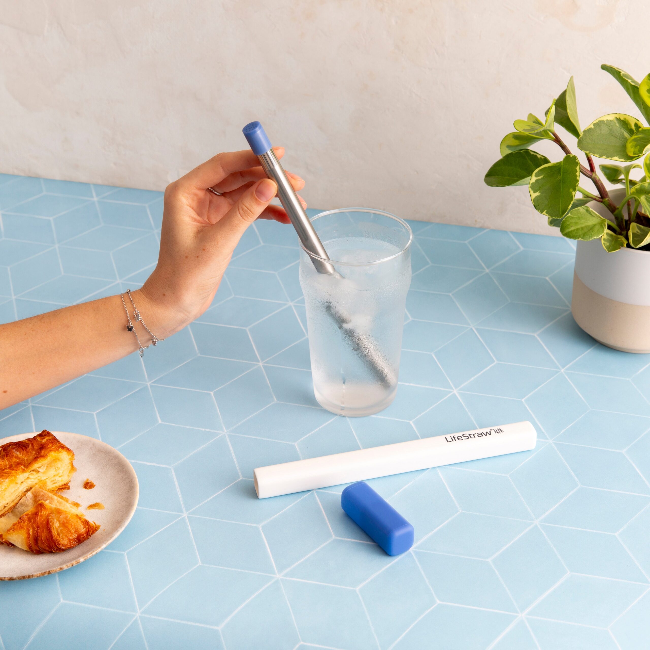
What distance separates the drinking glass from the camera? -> That's 78.2 cm.
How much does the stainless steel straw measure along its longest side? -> I'd guess 21.1 cm.
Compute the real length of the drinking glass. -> Around 15.7 cm, longest side.
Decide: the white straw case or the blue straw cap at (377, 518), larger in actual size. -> The white straw case, I'd say.
